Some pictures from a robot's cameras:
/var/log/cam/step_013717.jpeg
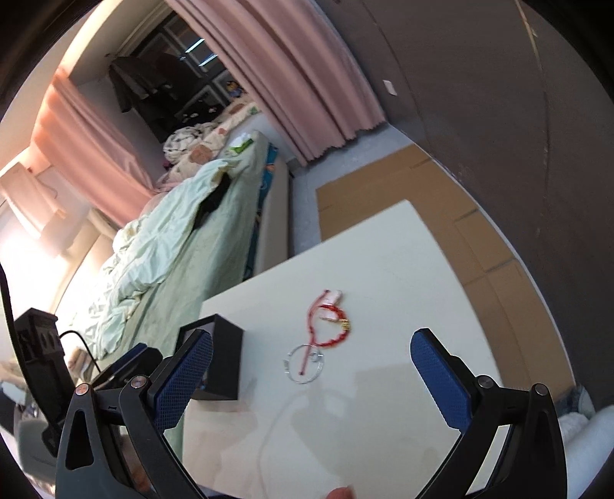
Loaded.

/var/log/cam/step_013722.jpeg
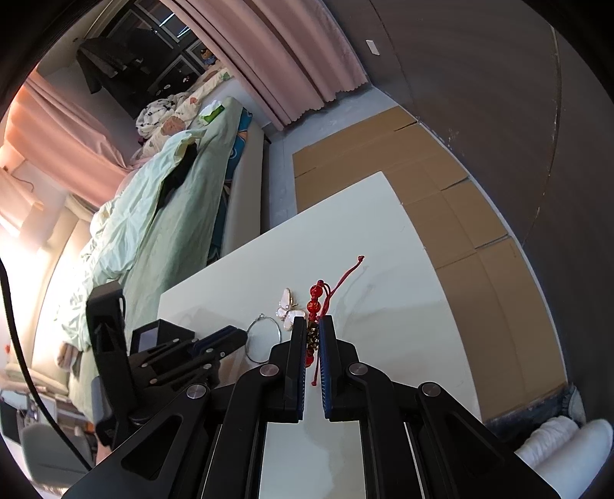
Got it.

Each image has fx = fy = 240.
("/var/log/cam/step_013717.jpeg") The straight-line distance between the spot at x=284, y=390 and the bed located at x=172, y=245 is 73.9 centimeters.
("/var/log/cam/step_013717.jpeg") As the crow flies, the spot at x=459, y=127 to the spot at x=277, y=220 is 83.1 centimeters.
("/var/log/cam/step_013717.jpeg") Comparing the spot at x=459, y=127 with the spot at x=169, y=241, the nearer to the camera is the spot at x=459, y=127.
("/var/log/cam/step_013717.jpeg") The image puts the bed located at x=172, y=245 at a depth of 77.2 centimeters.
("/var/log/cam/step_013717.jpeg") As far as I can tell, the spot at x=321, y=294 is 31.2 centimeters from the camera.
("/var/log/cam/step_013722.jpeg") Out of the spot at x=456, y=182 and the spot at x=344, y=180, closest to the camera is the spot at x=456, y=182.
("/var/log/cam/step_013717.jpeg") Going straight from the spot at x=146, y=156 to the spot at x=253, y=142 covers 133.7 centimeters.
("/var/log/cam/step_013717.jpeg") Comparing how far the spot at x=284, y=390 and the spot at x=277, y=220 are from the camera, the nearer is the spot at x=284, y=390.
